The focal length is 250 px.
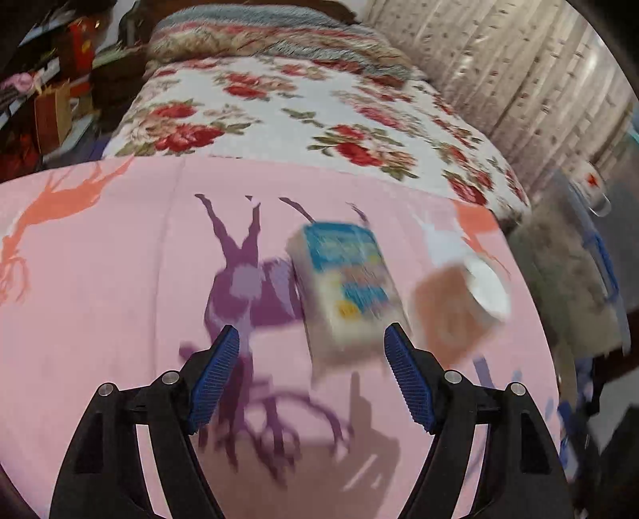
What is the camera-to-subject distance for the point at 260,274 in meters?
0.191

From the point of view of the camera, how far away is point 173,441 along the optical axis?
4.1 centimetres

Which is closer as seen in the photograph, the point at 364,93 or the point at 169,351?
the point at 169,351

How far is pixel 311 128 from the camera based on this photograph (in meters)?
0.472

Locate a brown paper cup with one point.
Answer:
(459, 315)

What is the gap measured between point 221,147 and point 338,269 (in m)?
0.325

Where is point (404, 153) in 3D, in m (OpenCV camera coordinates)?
(0.229, -0.292, 0.539)

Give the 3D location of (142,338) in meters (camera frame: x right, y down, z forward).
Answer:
(-0.117, 0.048, 0.134)

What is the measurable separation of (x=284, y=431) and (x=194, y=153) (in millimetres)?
394

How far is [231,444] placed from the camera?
11.8 centimetres

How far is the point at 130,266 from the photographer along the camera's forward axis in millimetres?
156

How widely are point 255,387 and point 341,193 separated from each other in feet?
0.738

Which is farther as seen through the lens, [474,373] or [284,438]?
[474,373]

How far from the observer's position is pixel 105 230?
0.532ft

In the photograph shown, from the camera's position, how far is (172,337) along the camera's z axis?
14.3cm

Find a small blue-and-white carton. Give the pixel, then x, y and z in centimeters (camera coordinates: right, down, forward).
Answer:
(346, 292), at (2.2, 1.5, 16.3)

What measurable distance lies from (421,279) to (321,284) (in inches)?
5.24

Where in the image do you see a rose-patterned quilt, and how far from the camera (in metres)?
(304, 108), 0.529 metres

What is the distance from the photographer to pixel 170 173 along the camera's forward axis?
22.2 centimetres

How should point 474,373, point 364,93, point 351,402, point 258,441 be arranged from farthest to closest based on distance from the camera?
point 364,93 > point 474,373 > point 351,402 > point 258,441
